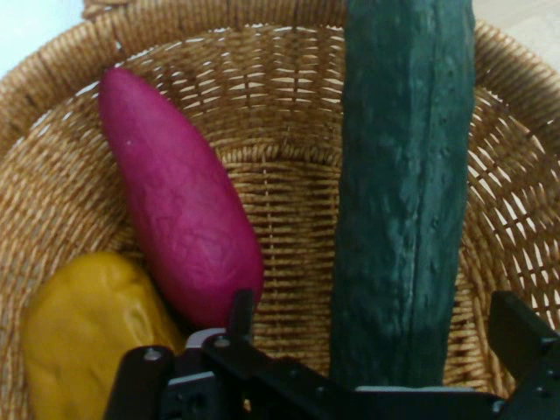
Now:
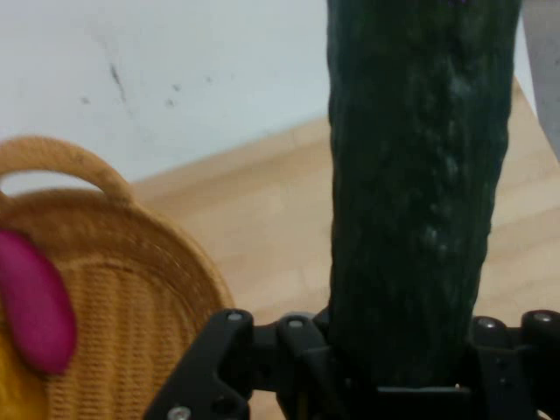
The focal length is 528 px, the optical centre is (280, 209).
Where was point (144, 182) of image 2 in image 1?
hidden
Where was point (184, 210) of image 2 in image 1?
hidden
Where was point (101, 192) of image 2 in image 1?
out of view
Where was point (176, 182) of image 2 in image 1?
hidden
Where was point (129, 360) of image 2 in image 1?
hidden
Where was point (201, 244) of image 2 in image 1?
hidden
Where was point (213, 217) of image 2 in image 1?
hidden
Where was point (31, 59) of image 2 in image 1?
out of view
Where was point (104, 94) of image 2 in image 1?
out of view
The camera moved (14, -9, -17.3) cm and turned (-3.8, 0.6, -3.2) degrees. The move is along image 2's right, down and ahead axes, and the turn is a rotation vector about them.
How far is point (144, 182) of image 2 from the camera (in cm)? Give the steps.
Same point in image 1: hidden, so can't triangulate
Depth by eye ≈ 45.7 cm
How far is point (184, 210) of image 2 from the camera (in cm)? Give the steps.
Same point in image 1: hidden, so can't triangulate
Depth by eye ≈ 44.4 cm
